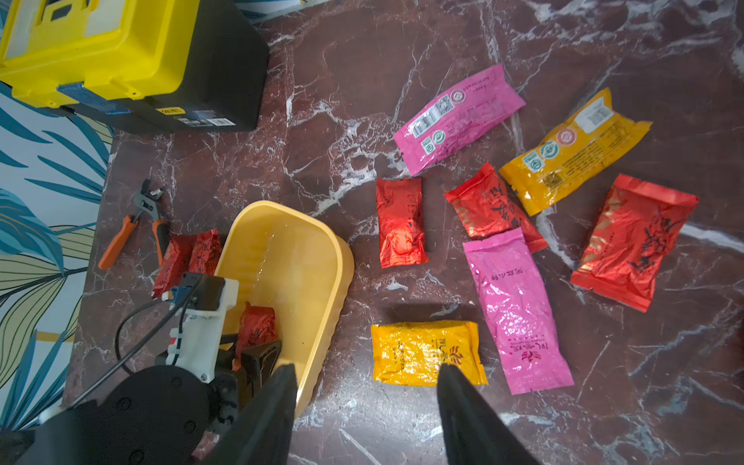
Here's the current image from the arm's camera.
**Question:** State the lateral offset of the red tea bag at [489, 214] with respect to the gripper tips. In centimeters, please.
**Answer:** right 12.2

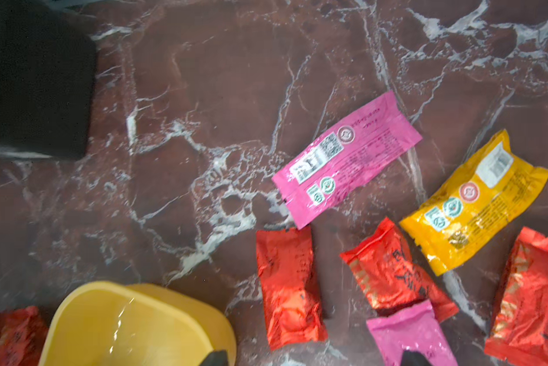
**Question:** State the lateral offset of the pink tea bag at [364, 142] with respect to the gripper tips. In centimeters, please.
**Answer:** right 4.5

